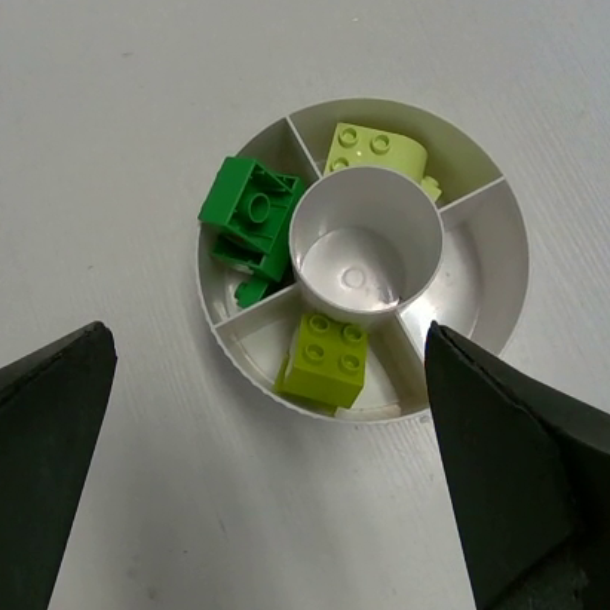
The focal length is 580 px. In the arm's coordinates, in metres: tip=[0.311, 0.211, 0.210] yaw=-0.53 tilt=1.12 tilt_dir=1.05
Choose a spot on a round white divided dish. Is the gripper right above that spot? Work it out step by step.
Round white divided dish: at (493, 229)
Spot straight below the gripper: (282, 370)
Offset right in the image ~ 0.102 m
Offset up in the image ~ 0.070 m
Image right, in the arm's axes = (cos(yaw), sin(yaw)) = (cos(-0.53), sin(-0.53)) = (0.863, -0.506)
Image up, in the arm's axes = (-sin(yaw), cos(yaw)) = (0.506, 0.863)
Move = offset right * image right + offset up * image up = 0.102 * (0.863, -0.506) + 0.070 * (0.506, 0.863) = (0.123, 0.009) m
New position = tip + move = (0.311, 0.211) + (0.123, 0.009) = (0.434, 0.220) m
Distance to move = sqrt(0.123**2 + 0.009**2) = 0.123 m
Lined up (within 0.02 m)? 0.123 >= 0.02, so no
